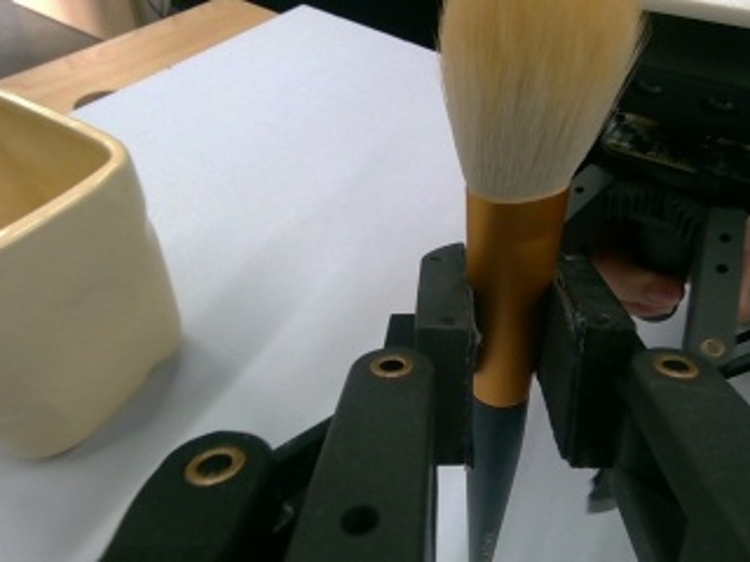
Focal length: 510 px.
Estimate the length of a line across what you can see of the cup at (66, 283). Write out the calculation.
Real span ~ 12.6 cm
Endpoints: (66, 118), (66, 448)
Apparent span = 448 - 118 = 330 px
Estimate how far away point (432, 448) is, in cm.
6.0
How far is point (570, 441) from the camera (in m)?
0.085
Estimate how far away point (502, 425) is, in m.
0.110
